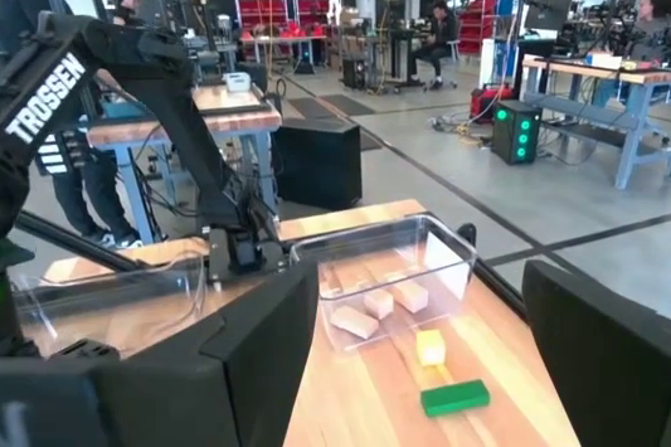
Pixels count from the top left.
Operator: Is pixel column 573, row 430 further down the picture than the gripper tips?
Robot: Yes.
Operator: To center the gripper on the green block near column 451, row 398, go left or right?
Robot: Right.
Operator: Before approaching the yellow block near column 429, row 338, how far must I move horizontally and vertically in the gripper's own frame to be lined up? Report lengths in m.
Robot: Right 0.058 m, then down 0.275 m.
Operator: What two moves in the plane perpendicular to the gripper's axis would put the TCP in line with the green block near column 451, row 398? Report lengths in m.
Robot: Right 0.074 m, then down 0.297 m.
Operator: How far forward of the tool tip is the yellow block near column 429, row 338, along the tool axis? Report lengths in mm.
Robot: 340 mm.
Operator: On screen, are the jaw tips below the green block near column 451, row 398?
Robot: No.
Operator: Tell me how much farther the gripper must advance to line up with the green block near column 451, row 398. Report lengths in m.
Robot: 0.259 m.
